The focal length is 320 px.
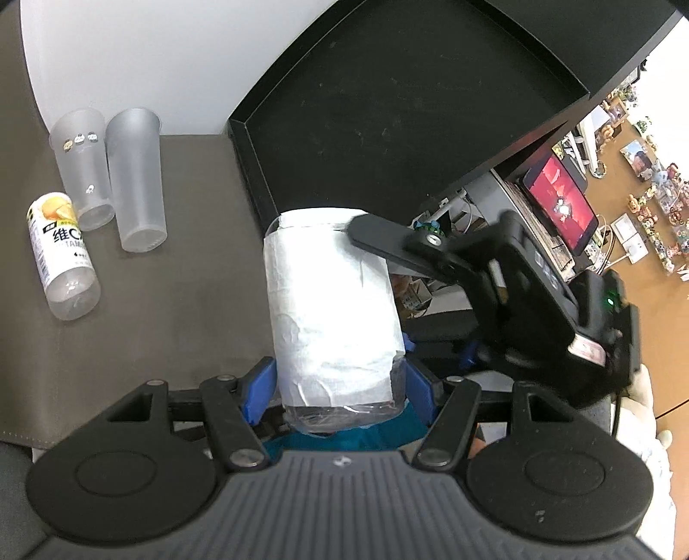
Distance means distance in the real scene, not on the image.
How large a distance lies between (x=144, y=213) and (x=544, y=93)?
435mm

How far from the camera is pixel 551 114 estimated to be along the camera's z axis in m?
0.22

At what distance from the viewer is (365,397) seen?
0.411 ft

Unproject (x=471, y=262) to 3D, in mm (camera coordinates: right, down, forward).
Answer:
(56, -11, 130)

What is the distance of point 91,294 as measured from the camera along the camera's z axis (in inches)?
9.61

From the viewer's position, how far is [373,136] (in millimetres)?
357

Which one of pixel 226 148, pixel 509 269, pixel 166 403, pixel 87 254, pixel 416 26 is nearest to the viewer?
pixel 166 403

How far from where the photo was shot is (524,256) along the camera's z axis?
0.11 m

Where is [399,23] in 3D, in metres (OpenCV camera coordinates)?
(0.079, -0.358, 0.319)

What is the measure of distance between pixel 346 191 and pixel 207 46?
0.31 meters

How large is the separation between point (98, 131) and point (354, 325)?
0.40m

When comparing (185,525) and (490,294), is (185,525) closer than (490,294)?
Yes

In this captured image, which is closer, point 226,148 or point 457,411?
point 457,411

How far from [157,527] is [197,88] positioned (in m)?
0.54

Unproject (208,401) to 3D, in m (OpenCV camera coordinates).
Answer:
(-0.038, 0.032, 0.082)

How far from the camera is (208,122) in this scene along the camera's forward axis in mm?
468

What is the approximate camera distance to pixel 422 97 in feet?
1.03

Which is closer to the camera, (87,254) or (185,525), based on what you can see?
(185,525)

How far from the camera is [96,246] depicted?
0.29m

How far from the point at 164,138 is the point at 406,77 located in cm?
37.1

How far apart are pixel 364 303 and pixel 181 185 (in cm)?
38.0

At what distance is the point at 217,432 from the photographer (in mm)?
68

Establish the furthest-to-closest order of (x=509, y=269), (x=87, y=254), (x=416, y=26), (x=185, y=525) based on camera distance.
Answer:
(x=416, y=26)
(x=87, y=254)
(x=509, y=269)
(x=185, y=525)
